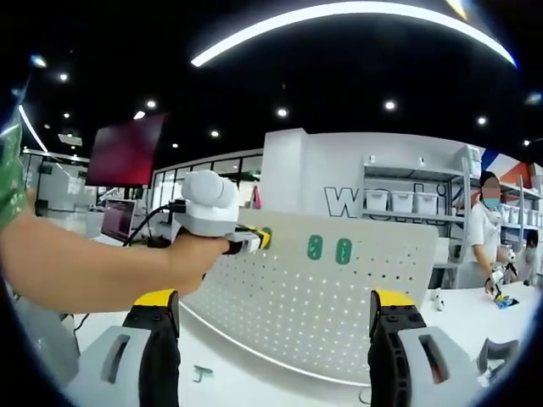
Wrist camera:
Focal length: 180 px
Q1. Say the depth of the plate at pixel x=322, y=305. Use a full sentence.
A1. The plate at pixel x=322, y=305 has a depth from the camera of 28.9 centimeters.

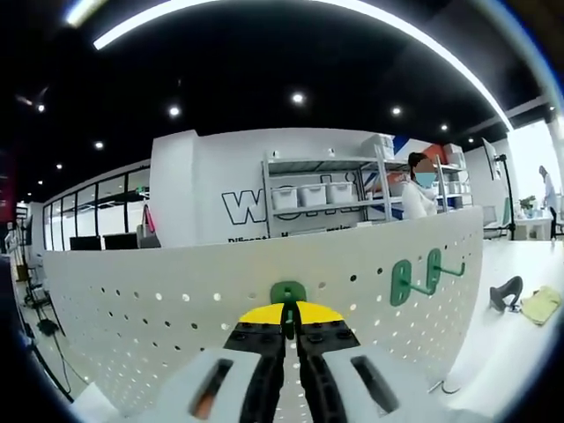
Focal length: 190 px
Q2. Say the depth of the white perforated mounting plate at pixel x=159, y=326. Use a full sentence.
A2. The white perforated mounting plate at pixel x=159, y=326 has a depth from the camera of 10.9 centimeters.

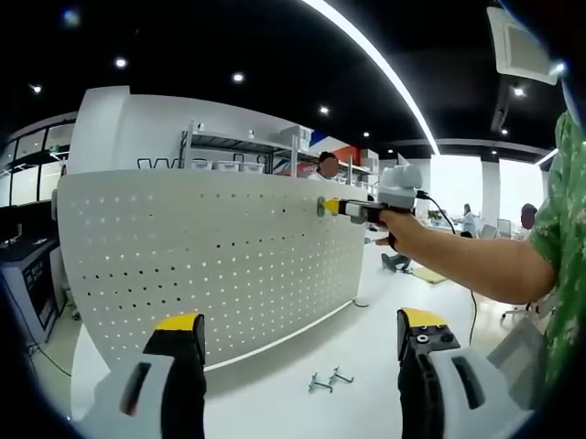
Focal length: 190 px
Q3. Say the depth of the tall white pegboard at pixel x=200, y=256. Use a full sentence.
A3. The tall white pegboard at pixel x=200, y=256 has a depth from the camera of 26.4 centimeters.

